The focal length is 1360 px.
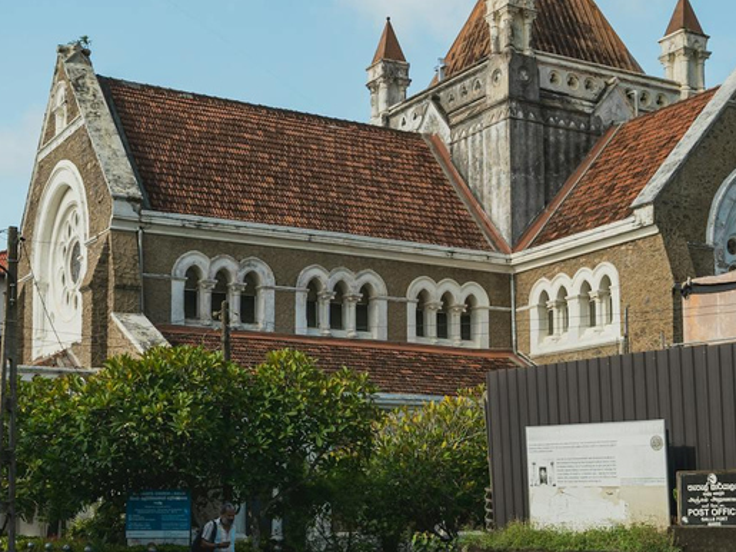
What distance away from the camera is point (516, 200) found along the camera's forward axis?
37.5 metres

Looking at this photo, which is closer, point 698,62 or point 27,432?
point 27,432

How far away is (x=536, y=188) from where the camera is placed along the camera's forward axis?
125ft

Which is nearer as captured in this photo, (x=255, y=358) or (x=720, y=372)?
(x=720, y=372)

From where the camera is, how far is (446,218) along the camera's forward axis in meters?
37.3

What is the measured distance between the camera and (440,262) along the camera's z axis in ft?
118

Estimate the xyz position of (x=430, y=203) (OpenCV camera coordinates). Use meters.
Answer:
(1.74, -1.99, 37.64)

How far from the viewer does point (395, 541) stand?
25.2 meters

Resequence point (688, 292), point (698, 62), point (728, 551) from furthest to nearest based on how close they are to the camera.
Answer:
point (698, 62), point (688, 292), point (728, 551)

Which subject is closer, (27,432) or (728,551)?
(728,551)

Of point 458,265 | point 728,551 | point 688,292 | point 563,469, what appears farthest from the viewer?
point 458,265

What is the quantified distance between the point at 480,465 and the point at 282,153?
44.7ft

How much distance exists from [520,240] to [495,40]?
5.94 meters

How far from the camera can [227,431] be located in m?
23.5

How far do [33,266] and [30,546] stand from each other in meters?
13.7

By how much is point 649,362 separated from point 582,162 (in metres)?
19.5

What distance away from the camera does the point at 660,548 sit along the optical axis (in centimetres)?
1784

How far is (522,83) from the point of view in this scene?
3824 cm

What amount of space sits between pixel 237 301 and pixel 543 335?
8.23 metres

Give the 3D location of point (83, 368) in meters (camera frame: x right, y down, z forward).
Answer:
(-6.52, 2.11, 31.33)

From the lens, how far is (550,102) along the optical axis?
38.8 m

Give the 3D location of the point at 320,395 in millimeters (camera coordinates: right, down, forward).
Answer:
(-843, 2132, 24442)

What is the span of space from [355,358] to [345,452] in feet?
25.7
